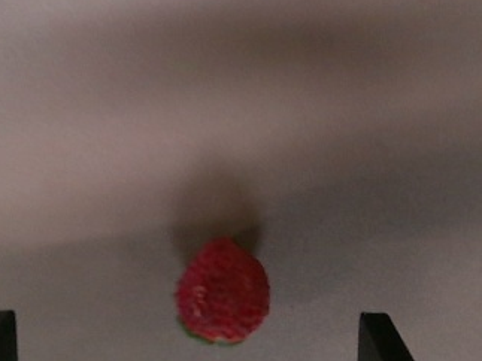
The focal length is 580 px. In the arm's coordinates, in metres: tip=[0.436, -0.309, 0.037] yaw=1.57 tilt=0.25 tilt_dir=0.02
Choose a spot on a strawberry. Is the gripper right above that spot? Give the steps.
Strawberry: at (223, 297)
Where the gripper would land: (191, 287)
Offset right in the image ≈ 0.010 m
Offset up in the image ≈ -0.002 m
Image right, in the arm's axes = (cos(yaw), sin(yaw)) = (cos(1.57), sin(1.57)) = (0.001, 1.000)
Image up, in the arm's axes = (-sin(yaw), cos(yaw)) = (-1.000, 0.001)
Move = offset right × image right + offset up × image up = 0.010 × (0.001, 1.000) + (-0.002) × (-1.000, 0.001) = (0.002, 0.010) m
Target = tip + move = (0.436, -0.309) + (0.002, 0.010) = (0.438, -0.299) m
Length of the move = √(0.002² + 0.010²) = 0.010 m
Lined up (within 0.02 m)? 0.010 < 0.02, so yes
